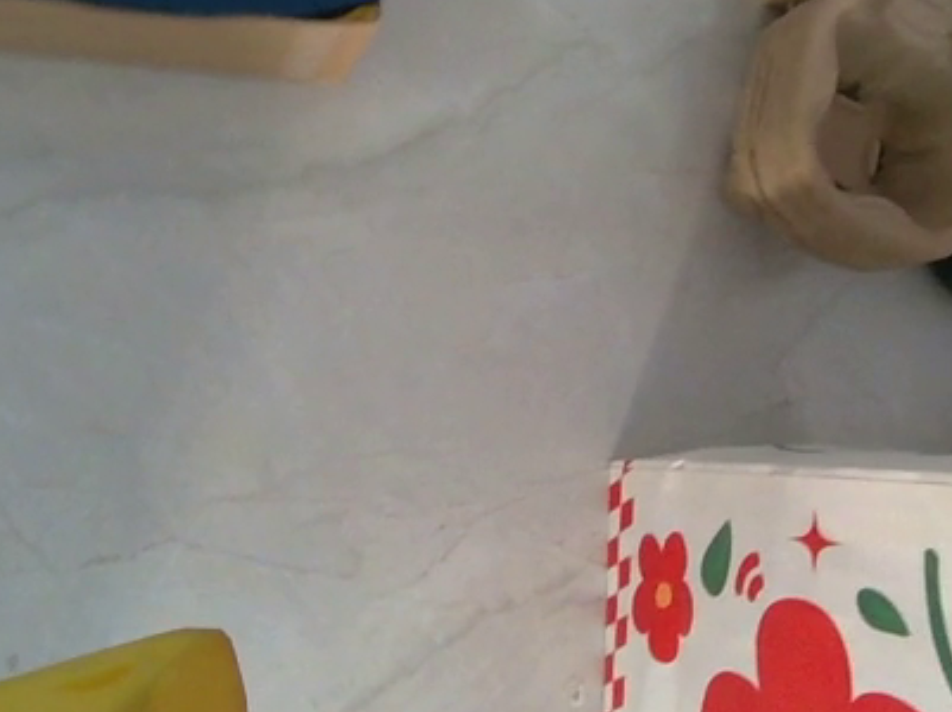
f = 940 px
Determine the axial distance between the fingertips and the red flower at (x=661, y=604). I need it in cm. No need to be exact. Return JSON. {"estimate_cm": 19}
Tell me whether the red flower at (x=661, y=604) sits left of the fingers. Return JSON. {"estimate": false}
